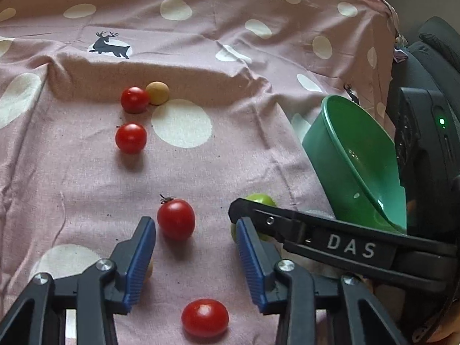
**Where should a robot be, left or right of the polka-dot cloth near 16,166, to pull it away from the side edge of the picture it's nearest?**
right

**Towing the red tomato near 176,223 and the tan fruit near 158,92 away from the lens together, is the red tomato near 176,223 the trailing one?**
yes

